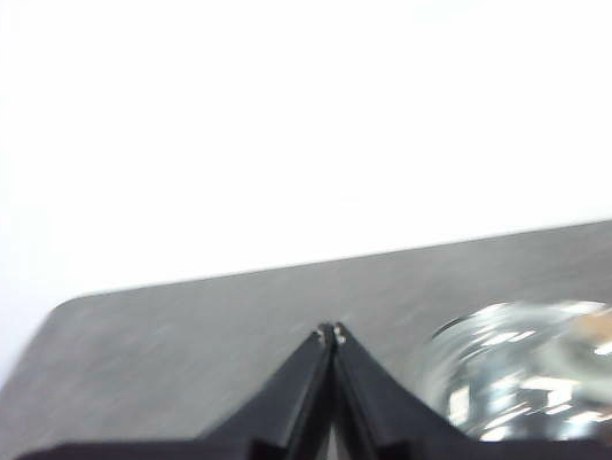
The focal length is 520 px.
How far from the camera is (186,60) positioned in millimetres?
746

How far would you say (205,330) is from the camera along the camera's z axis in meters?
0.727

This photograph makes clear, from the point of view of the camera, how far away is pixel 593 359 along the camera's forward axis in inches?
11.76

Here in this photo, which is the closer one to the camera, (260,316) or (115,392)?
(115,392)

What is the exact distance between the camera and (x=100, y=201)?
815 mm

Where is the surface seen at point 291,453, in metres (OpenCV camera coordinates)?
(-0.002, 0.033, 0.078)

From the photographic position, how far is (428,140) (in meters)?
0.840

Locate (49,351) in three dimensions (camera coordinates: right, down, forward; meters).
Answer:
(-0.347, 0.165, 0.726)

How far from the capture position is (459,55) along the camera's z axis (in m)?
0.790

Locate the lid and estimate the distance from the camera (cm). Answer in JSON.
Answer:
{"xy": [551, 365], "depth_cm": 31.8}

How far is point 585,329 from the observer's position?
30.9cm

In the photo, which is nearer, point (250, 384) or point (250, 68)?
point (250, 384)

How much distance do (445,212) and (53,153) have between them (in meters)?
0.623

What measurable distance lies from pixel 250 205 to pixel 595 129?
0.594m

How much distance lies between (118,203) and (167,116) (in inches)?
6.25

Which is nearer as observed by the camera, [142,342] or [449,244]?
[142,342]

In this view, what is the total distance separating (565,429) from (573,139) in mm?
618

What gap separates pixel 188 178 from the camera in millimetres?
816
